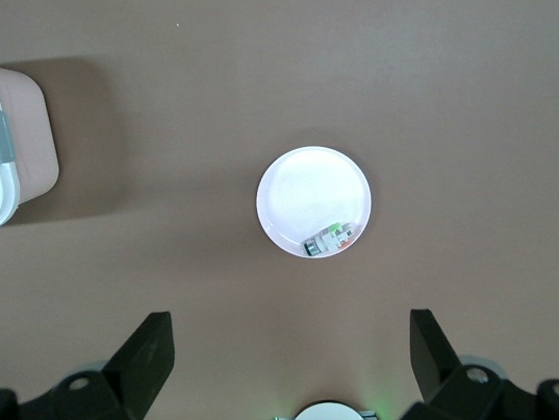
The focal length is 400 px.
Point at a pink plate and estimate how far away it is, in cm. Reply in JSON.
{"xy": [304, 193], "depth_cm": 66.0}
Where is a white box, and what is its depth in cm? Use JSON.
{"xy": [2, 159], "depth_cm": 49.7}
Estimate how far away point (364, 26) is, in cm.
62.0
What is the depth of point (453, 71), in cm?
63.1
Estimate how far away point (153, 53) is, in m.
0.63
